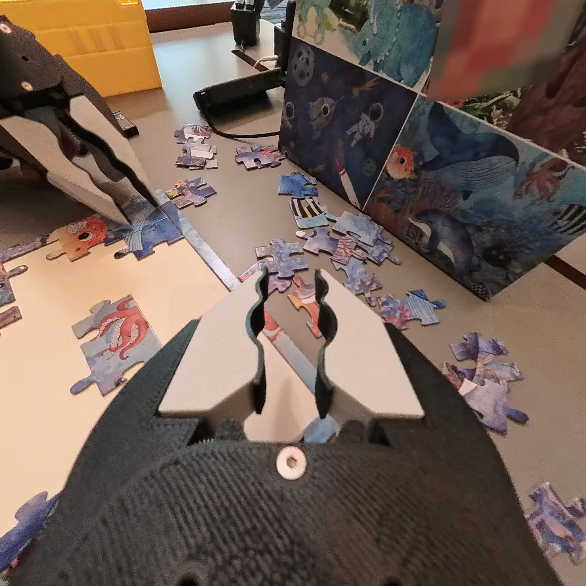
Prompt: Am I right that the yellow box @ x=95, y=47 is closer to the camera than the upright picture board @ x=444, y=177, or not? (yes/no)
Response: No.

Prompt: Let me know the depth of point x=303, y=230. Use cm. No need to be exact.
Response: 26

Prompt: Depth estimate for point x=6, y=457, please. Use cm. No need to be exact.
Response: 15

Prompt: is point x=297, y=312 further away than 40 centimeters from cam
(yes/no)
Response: No.

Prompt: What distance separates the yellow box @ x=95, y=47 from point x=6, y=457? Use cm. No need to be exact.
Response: 48

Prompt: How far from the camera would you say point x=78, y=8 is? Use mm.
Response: 298

